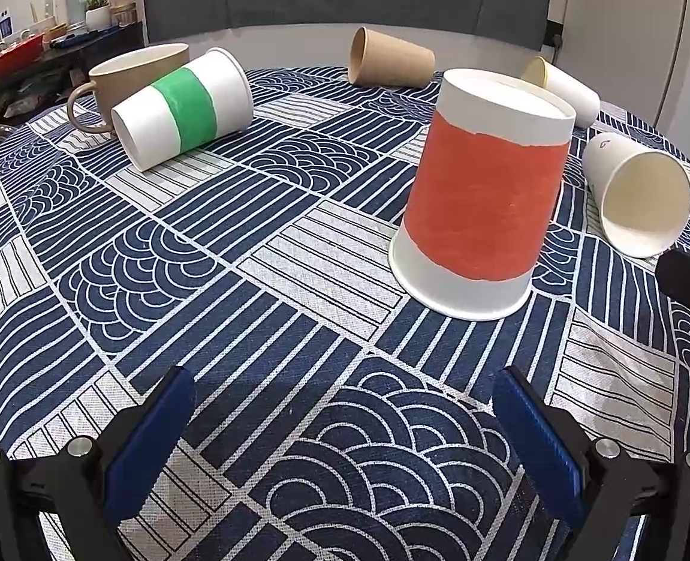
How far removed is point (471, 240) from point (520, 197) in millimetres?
25

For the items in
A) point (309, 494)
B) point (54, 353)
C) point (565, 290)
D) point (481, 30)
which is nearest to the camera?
point (309, 494)

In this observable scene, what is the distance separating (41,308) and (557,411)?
220 mm

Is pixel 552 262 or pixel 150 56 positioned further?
pixel 150 56

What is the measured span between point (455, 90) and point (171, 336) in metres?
0.144

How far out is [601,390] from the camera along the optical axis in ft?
0.422

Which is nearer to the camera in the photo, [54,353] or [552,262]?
[54,353]

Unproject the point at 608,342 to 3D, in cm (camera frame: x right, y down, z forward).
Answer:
(13.0, 3.2, 14.7)

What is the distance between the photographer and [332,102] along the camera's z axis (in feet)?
1.098

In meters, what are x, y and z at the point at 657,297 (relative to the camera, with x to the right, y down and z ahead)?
(0.195, 0.013, 0.169)

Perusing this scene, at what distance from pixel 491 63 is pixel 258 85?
0.878 m

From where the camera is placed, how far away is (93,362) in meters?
0.127

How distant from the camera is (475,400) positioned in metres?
0.129

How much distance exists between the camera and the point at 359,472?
109mm

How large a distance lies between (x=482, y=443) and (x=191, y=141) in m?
0.251

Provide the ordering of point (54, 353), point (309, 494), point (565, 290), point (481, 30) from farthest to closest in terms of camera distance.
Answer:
point (481, 30), point (565, 290), point (54, 353), point (309, 494)

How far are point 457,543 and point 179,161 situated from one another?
0.909ft

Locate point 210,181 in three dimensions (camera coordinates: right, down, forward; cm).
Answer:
(-8.8, -6.4, 22.3)

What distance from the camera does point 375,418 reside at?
0.123 meters

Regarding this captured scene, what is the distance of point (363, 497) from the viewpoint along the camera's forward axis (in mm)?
103

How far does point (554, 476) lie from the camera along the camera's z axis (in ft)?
0.227

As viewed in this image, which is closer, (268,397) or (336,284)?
(268,397)

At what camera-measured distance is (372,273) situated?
0.173 metres
